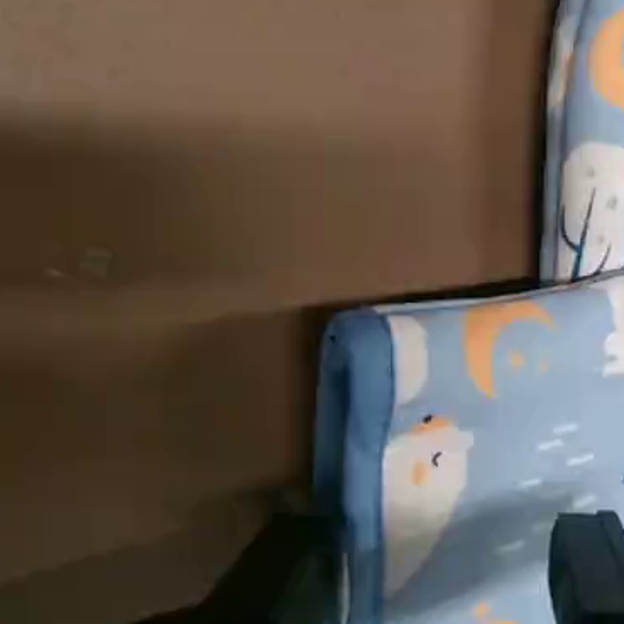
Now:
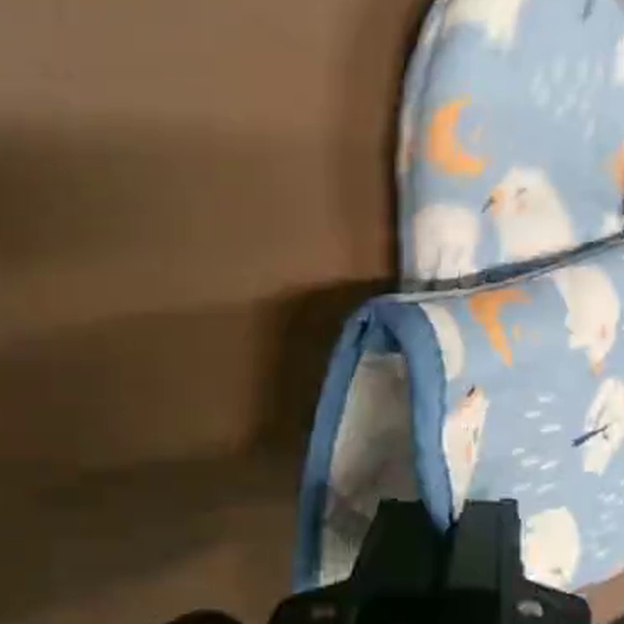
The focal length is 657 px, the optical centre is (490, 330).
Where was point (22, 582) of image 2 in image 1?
[97, 566]
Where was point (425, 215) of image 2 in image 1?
[578, 156]
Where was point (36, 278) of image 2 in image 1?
[129, 198]
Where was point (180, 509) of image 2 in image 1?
[274, 494]
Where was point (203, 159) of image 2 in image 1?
[328, 69]
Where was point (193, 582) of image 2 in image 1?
hidden
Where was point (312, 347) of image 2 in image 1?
hidden
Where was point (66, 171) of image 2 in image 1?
[171, 68]
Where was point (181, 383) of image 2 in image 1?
[286, 342]
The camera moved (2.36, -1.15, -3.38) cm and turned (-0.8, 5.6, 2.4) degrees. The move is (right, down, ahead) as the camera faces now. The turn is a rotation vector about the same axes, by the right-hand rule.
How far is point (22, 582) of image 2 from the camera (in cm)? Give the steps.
Same point in image 1: (97, 566)
Lens distortion: small
With the camera's turn undone = (97, 566) rotated by (0.8, -5.6, -2.4) degrees = (18, 590)
Disparity in y = 590 − 582 = 8 px, too small to triangulate
Depth by eye ≈ 16.6 cm
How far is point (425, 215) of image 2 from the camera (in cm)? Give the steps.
Same point in image 1: (578, 156)
Lens distortion: small
With the camera's turn undone = (578, 156) rotated by (0.8, -5.6, -2.4) degrees = (506, 145)
Disparity in x = 506 − 425 = 81 px
Pixels from centre = 506 − 490 = 16 px
Depth = (focal length × move right − pixels from centre × move ahead) / disparity = (657 × 2.36 − 16 × (-3.38)) / 81 = (1550.52 − (-54.08)) / 81 = 1604.6 / 81 = 19.8 cm
